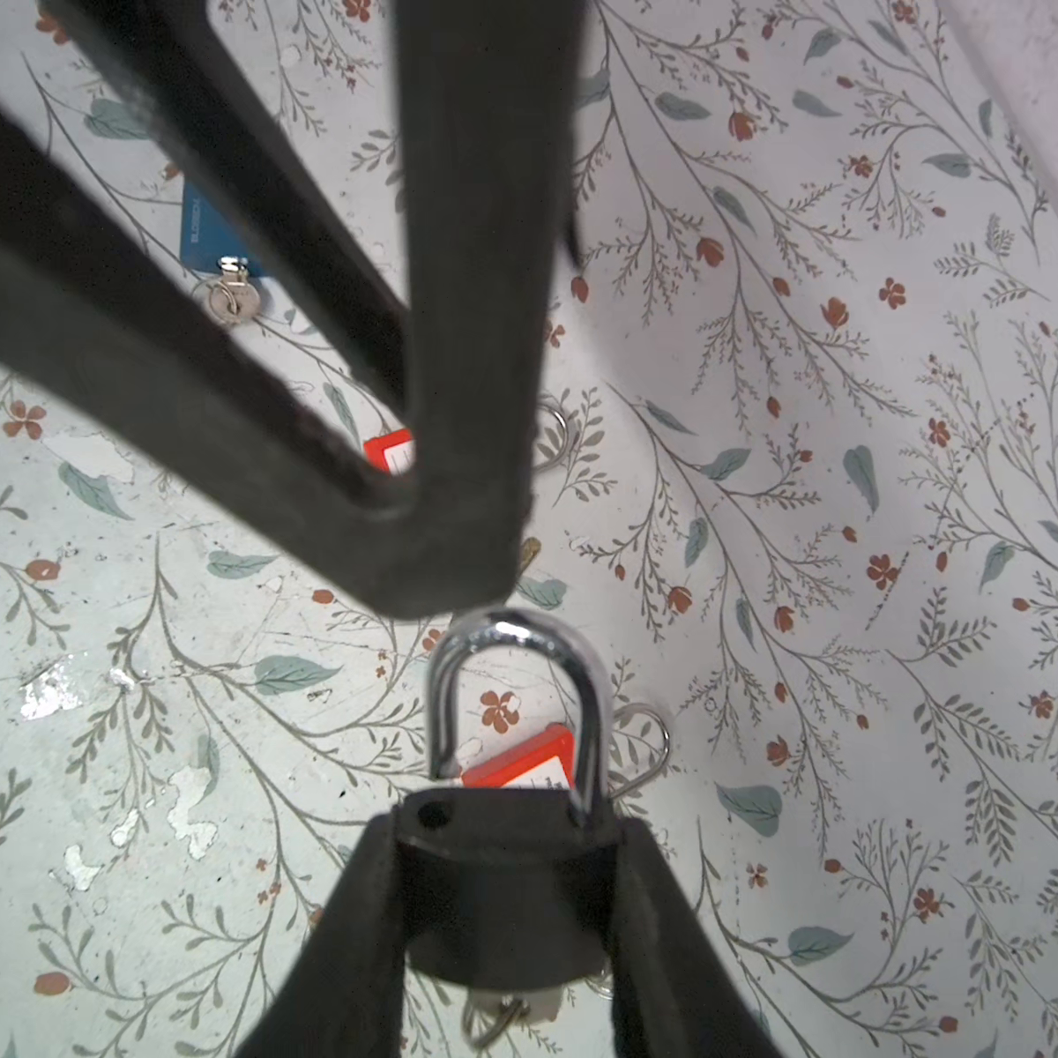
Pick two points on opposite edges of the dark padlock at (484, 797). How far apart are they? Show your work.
Actual size ≈ 3.0 cm
Endpoints: (416, 792), (610, 808)
Size in the image = √((610 - 416)² + (808 - 792)²) = 195 px
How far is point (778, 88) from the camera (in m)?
0.326
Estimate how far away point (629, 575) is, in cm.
26.7
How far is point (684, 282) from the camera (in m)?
0.295
